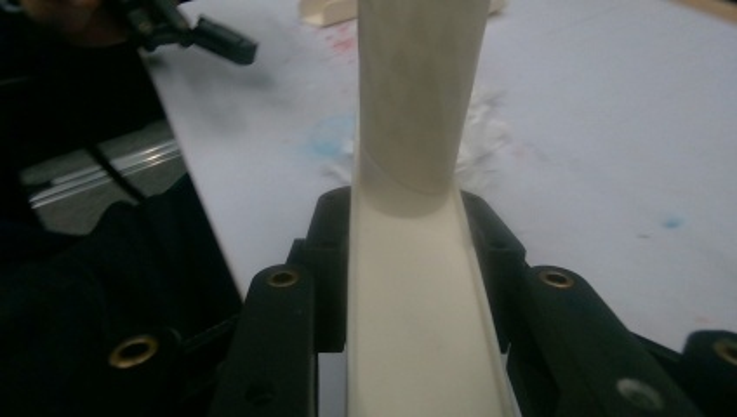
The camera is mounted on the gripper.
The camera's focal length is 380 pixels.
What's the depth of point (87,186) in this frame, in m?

1.179 meters

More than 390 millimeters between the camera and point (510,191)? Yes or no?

no

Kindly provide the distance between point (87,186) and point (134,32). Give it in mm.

1194 millimeters

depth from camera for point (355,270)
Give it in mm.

81 millimeters

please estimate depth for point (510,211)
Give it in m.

0.224 meters

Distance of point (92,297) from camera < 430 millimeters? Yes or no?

yes

